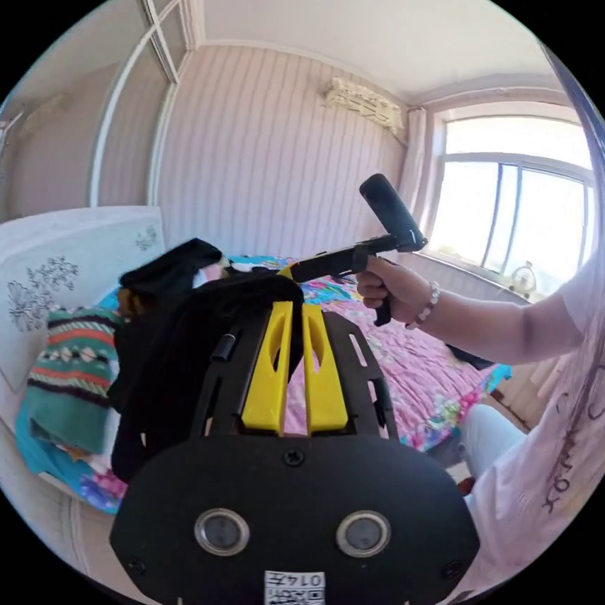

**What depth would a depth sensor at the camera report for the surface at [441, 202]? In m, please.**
1.97

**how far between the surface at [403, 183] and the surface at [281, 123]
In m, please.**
1.66

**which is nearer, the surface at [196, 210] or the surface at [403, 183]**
surface at [196, 210]

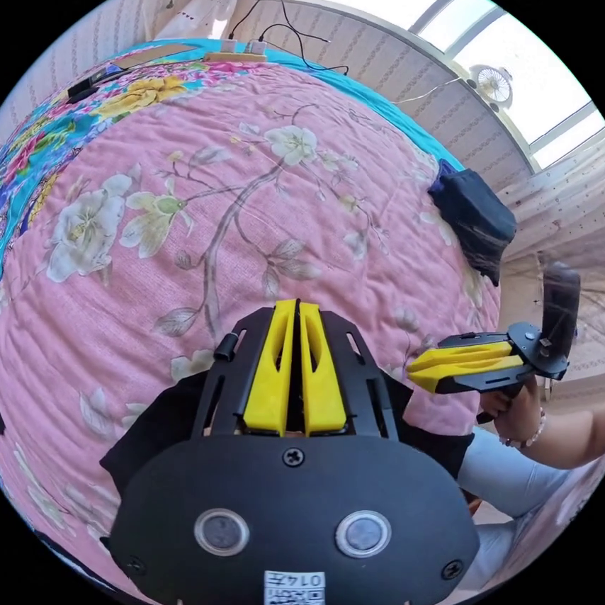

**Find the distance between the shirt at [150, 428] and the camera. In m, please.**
0.11

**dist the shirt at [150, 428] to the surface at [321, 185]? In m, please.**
0.31

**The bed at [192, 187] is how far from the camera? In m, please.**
0.17

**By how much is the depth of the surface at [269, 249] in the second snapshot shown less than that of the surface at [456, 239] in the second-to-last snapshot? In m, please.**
1.69

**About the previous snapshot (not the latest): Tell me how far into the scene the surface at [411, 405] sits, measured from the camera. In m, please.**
0.56

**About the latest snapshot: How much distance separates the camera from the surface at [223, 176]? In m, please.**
0.18

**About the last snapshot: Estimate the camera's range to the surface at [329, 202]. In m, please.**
0.23

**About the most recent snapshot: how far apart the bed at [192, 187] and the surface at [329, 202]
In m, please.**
0.16

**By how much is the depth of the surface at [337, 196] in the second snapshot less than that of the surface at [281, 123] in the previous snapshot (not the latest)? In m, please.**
1.32

